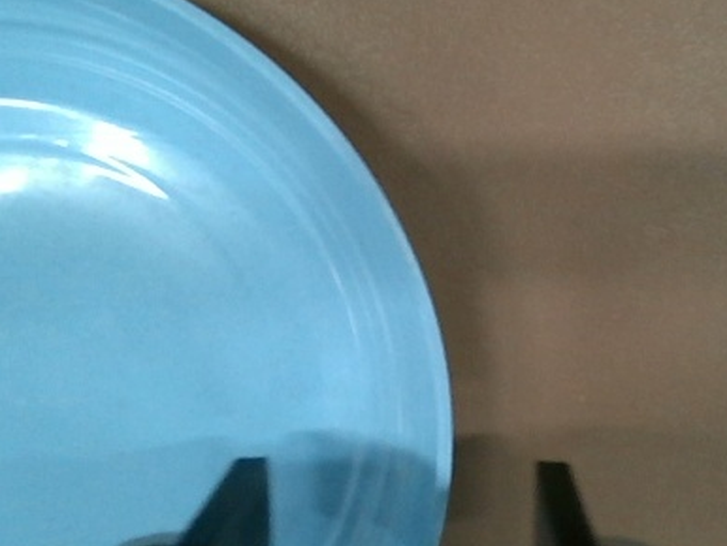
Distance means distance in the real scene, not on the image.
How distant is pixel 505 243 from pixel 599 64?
0.046 m

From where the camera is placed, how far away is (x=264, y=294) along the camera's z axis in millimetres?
166

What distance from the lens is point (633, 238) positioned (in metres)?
0.162

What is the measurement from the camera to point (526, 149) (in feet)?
0.528

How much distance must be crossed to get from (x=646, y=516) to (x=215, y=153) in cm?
13.2

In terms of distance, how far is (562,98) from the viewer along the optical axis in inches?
6.22

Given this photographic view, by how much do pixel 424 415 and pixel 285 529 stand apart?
4.5cm

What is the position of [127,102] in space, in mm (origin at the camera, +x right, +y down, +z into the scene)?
(-49, -36, 158)

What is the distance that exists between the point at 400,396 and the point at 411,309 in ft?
0.066

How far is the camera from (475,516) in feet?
0.583

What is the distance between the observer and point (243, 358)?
6.67 inches

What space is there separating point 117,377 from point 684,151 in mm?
139

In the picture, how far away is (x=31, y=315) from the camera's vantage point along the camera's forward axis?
0.173 metres

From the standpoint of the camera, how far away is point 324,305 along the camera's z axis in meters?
0.163

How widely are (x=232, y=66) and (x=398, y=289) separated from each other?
56mm

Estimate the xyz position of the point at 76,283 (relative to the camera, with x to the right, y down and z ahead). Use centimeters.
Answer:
(-6.3, 0.2, 17.1)

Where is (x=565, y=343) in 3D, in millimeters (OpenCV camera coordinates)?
(48, 17, 168)

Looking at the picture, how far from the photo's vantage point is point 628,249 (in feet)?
0.533
